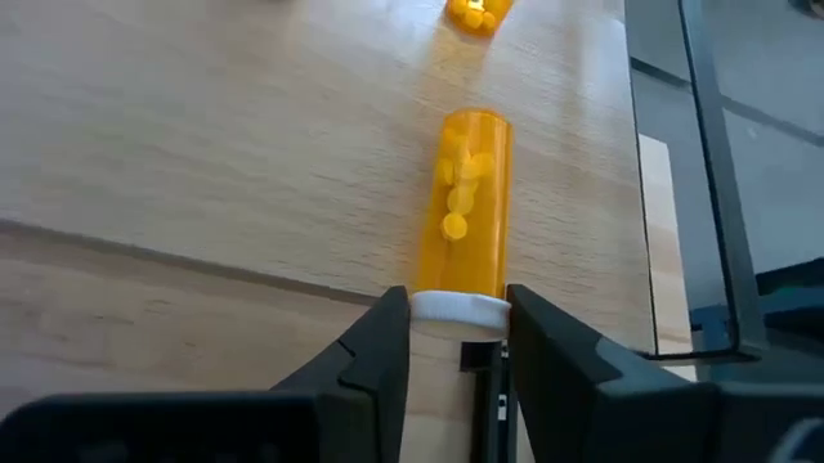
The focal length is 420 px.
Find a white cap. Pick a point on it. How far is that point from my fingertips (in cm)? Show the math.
Where the fingertips would meet: at (461, 303), depth ≈ 10.9 cm
White cap: at (453, 315), depth ≈ 9.0 cm
Ahead = object depth - fingertip depth = 9.0 - 10.9 = -1.9 cm
Right of the fingertips ≈ -0.3 cm
Down from the fingertips ≈ 0.0 cm
Distance = √(ahead² + right² + down²) = √((-1.9)² + (-0.3)² + 0.0²) = 1.9 cm
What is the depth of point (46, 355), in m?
0.205
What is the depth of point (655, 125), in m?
1.734
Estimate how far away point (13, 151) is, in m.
0.098
